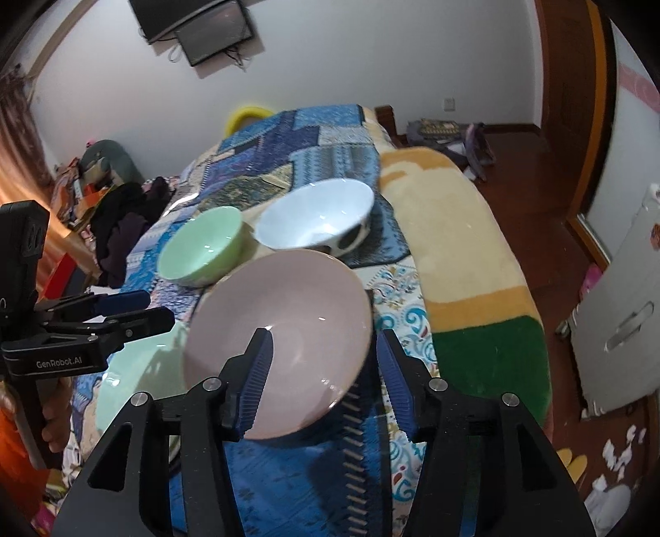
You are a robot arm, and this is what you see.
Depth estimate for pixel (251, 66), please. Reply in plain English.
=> Pixel (251, 66) sits 103.3 centimetres from the camera.
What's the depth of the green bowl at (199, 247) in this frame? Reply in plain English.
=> The range from the camera to the green bowl at (199, 247) is 37.7 centimetres.
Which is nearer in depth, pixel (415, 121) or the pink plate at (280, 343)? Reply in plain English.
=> Of pixel (415, 121) and the pink plate at (280, 343), the lower depth value goes to the pink plate at (280, 343).
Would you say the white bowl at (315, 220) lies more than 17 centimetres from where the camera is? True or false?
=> true
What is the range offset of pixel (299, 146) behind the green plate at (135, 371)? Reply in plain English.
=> Depth-wise, pixel (299, 146) exceeds the green plate at (135, 371) by 30.9 centimetres.
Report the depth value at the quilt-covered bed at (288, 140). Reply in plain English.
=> The camera is separated from the quilt-covered bed at (288, 140) by 59.3 centimetres.
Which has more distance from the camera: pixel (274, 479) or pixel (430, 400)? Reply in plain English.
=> Between pixel (430, 400) and pixel (274, 479), the object deeper in the scene is pixel (274, 479).
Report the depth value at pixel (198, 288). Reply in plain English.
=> The z-distance from the camera to pixel (198, 288) is 31.9 centimetres.
